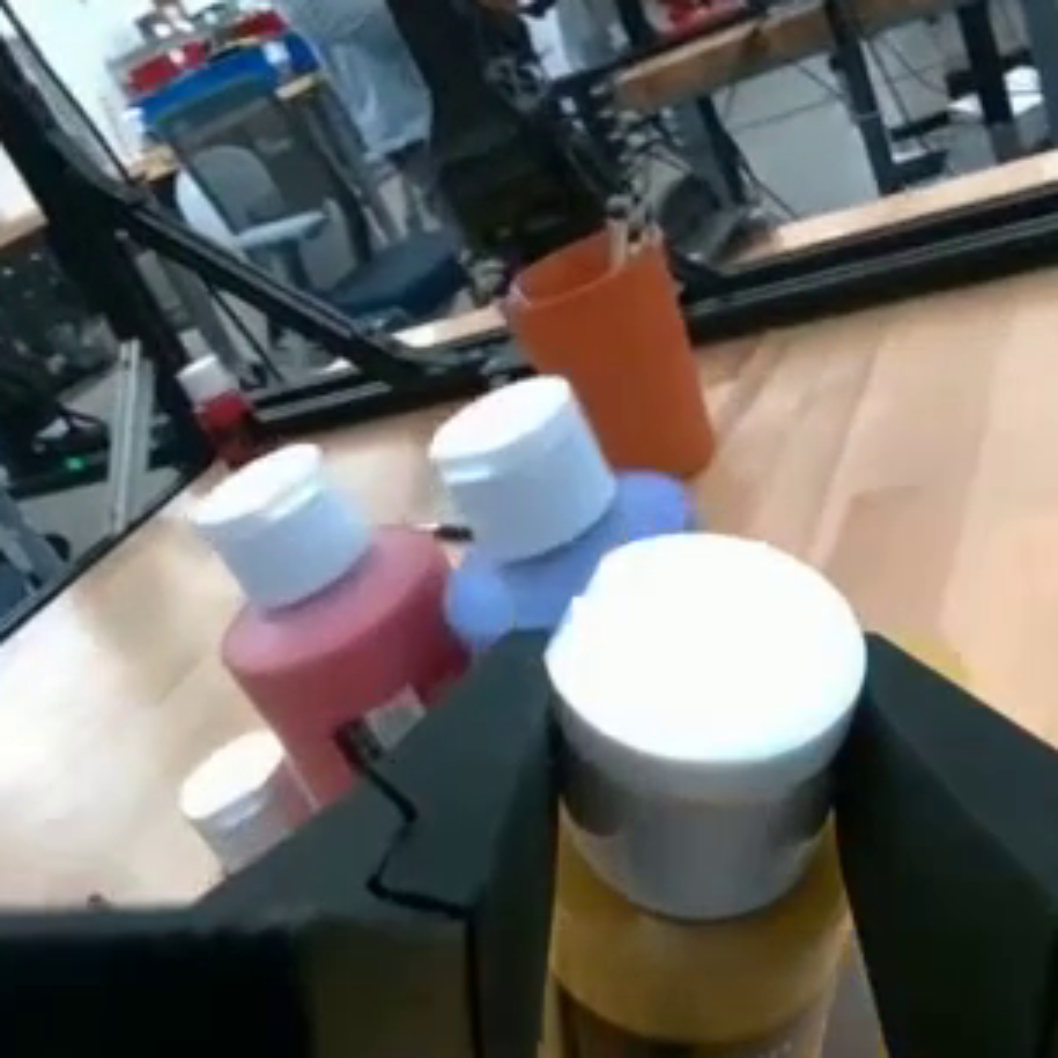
Input: Could you tell me the width of the white cap near (518, 463)?
[a] 0.027 m
[b] 0.053 m
Output: [a] 0.027 m
Input: What's the length of the vector from the white cap near (518, 463) to the small amber bottle near (705, 657)?
[a] 0.029 m
[b] 0.043 m
[c] 0.096 m
[d] 0.065 m
Output: [c] 0.096 m
Input: Can you tell me whether the small amber bottle or the white cap near (518, 463) is closer to the camera?
[a] the small amber bottle
[b] the white cap
Output: [a] the small amber bottle
